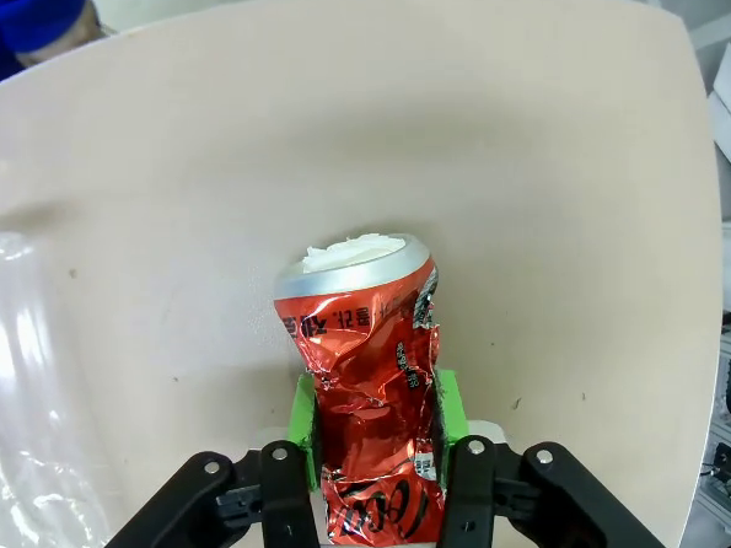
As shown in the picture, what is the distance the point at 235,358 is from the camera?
0.17 m

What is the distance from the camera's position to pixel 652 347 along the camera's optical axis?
184mm

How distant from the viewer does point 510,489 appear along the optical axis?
0.312 ft

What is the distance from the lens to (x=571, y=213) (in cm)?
17.4

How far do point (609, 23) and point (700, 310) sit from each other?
15.0cm

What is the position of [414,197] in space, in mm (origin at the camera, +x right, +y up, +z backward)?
(19, 29, -169)

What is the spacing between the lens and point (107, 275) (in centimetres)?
16.3

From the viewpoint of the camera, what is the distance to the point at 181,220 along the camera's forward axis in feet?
0.54

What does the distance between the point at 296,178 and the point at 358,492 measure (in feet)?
0.37

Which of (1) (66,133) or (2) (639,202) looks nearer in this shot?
(1) (66,133)

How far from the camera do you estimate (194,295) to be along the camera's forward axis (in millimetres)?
167

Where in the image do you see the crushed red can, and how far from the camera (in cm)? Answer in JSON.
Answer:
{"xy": [364, 388], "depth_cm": 12.8}

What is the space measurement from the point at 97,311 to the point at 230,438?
0.08 metres

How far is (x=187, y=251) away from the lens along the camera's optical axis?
0.541ft

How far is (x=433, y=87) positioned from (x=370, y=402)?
120 mm

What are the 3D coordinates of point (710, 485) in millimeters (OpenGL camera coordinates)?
(1093, -661, -987)
